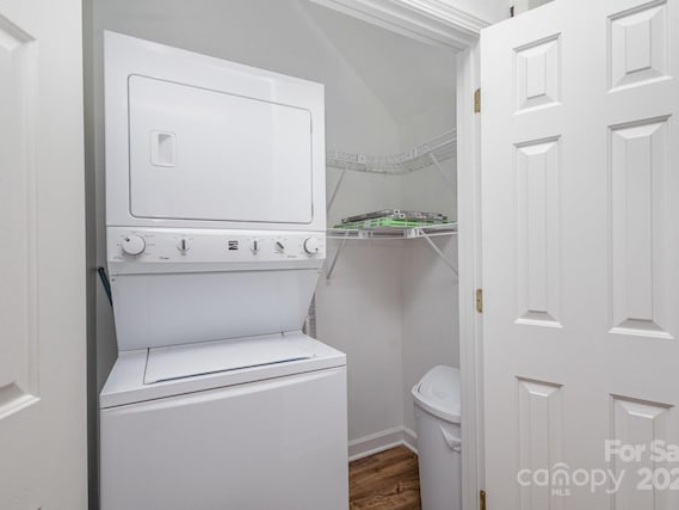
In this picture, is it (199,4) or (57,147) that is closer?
(57,147)

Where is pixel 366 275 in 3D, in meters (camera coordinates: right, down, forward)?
(0.20, 0.14, 2.49)

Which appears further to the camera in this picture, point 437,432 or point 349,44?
point 349,44

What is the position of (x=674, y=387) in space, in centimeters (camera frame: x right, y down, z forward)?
(97, 38, 100)

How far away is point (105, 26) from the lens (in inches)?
65.4

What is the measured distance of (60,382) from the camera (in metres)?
0.75

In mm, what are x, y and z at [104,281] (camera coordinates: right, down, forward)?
(-1004, 113, 1528)

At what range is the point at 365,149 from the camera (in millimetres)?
2477

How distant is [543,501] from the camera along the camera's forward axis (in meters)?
1.25

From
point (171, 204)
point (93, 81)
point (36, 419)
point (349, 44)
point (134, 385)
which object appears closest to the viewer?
point (36, 419)

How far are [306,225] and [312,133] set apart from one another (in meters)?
0.40

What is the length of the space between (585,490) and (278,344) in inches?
47.4

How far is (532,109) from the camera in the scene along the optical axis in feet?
4.10

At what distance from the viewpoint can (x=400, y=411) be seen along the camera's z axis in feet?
8.59

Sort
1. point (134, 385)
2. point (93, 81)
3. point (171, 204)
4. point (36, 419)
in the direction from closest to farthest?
point (36, 419) → point (134, 385) → point (171, 204) → point (93, 81)

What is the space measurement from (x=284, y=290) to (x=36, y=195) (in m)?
1.01

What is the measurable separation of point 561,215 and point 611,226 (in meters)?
0.14

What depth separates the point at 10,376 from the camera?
2.05 feet

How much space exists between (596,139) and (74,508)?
68.4 inches

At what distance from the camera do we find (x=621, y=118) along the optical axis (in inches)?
42.2

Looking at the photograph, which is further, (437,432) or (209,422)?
(437,432)

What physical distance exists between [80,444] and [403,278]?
2093mm

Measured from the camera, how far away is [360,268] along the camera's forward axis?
246cm
